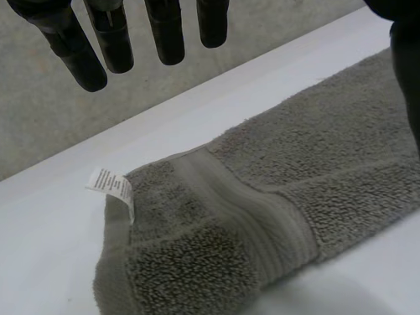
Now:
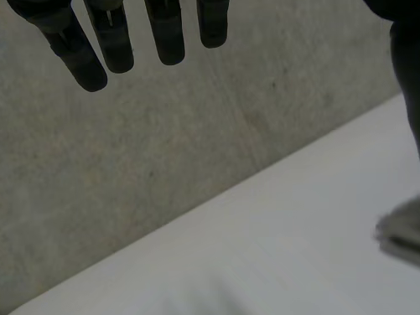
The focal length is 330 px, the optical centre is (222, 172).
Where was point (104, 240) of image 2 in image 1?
[59, 133]
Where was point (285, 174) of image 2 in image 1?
[246, 74]
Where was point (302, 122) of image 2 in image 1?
[269, 24]
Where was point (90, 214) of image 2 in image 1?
[43, 105]
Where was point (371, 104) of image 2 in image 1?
[342, 11]
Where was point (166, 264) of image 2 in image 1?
[120, 150]
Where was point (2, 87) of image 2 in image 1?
out of view
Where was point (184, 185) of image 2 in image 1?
[142, 81]
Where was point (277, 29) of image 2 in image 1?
out of view
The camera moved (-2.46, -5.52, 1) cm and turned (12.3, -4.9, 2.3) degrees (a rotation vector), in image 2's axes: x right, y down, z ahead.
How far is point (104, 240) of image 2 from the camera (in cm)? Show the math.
In image 1: (59, 133)
Lens distortion: small
Corrected for the turn = (59, 133) rotated by (-12.3, 4.9, -2.3) degrees = (93, 210)
Shift in y = 210 - 240 = -30 px
Pixels from centre = 210 - 172 = 38 px
Depth = (focal length * move down - pixels from centre * move ahead) / shift = (330 * (-5.52) - 38 * 1) / (-30) = (-1821.6 - 38) / (-30) = -1859.6 / (-30) = 62.0 cm
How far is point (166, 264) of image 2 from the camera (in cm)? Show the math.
In image 1: (120, 150)
Lens distortion: small
Corrected for the turn = (120, 150) rotated by (-12.3, 4.9, -2.3) degrees = (150, 224)
Shift in y = 224 - 264 = -40 px
Pixels from centre = 224 - 172 = 52 px
Depth = (focal length * move down - pixels from centre * move ahead) / shift = (330 * (-5.52) - 52 * 1) / (-40) = (-1821.6 - 52) / (-40) = -1873.6 / (-40) = 46.8 cm
